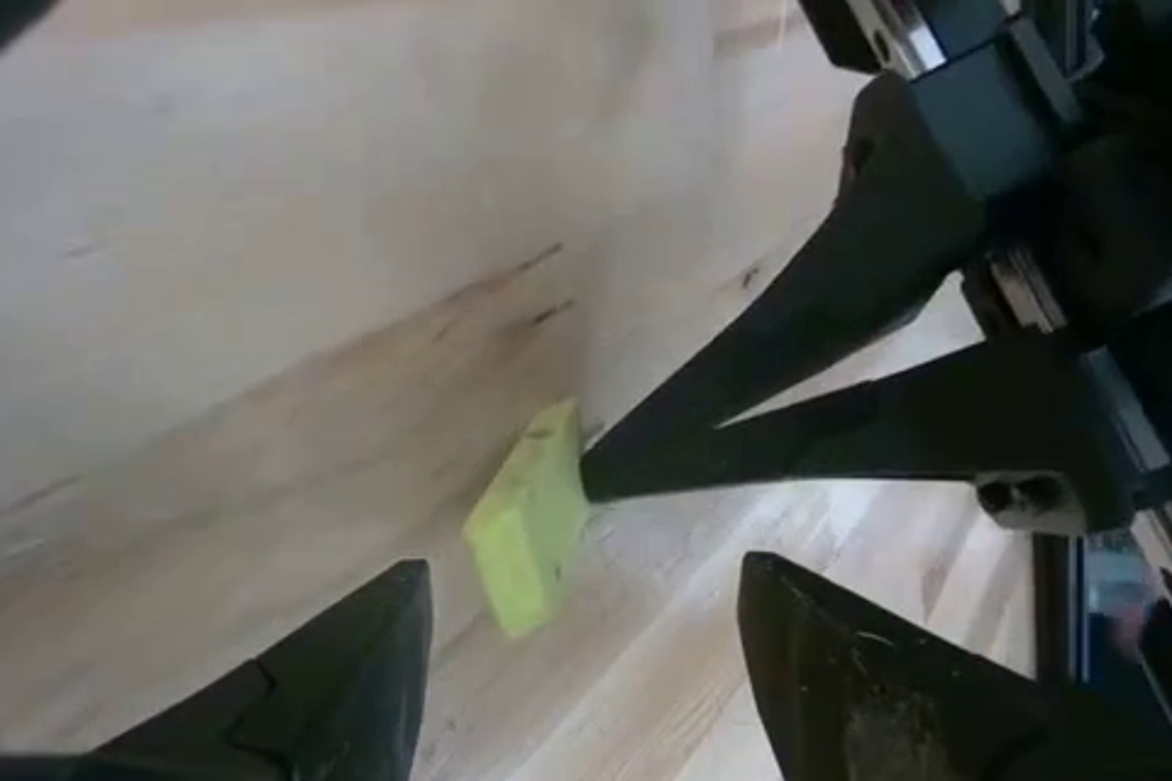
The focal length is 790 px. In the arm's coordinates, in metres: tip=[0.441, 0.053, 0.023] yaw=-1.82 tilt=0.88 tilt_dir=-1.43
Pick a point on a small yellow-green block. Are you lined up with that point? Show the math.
Small yellow-green block: at (523, 518)
Going straight down, the gripper lands at: (480, 563)
Error right in the picture: about 0.007 m
Error up in the picture: about 0.007 m
Picture right, in the arm's axes = (cos(yaw), sin(yaw)) = (cos(-1.82), sin(-1.82)) = (-0.247, -0.969)
Picture up, in the arm's axes = (-sin(yaw), cos(yaw)) = (0.969, -0.247)
Move = error right * picture right + error up * picture up = 0.007 * (-0.247, -0.969) + 0.007 * (0.969, -0.247) = (0.005, -0.009) m
New position = tip + move = (0.441, 0.053) + (0.005, -0.009) = (0.446, 0.044) m
Distance to move = sqrt(0.005^2 + (-0.009)^2) = 0.010 m
Lined up (within 0.02 m)? 0.010 < 0.02, so yes
